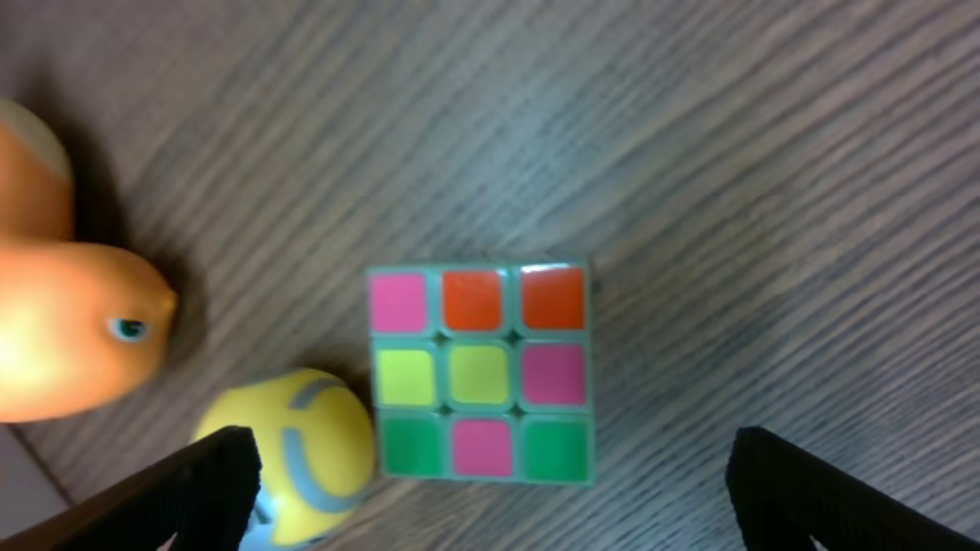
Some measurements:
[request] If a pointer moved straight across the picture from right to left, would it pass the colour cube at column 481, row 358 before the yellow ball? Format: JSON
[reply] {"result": "yes"}
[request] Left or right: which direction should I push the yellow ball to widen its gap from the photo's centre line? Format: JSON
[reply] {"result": "left"}
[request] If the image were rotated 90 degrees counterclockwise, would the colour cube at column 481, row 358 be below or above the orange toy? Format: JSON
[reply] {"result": "above"}
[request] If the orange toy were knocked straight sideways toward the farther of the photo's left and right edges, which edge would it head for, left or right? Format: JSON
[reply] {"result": "right"}
